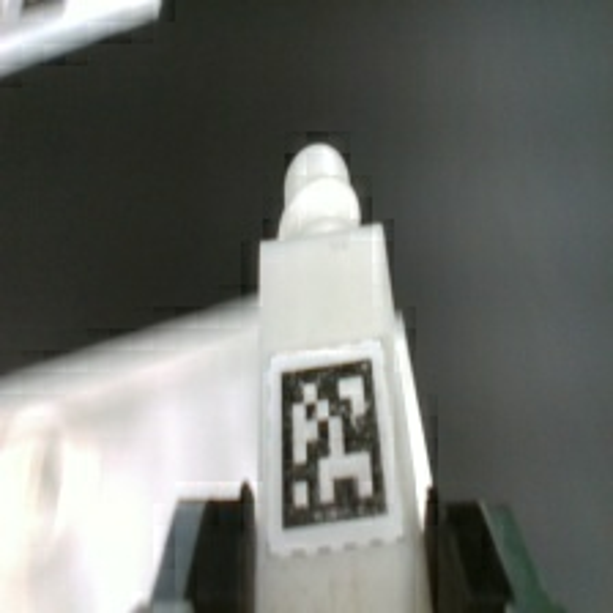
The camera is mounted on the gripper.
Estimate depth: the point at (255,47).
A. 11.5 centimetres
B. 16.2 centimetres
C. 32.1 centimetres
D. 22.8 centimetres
D.
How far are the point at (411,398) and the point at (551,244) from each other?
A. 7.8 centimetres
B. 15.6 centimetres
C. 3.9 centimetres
A.
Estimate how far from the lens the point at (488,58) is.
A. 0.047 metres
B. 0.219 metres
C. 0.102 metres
B.
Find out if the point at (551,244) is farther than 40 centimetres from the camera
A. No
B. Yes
A.
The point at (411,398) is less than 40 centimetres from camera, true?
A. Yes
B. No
A.
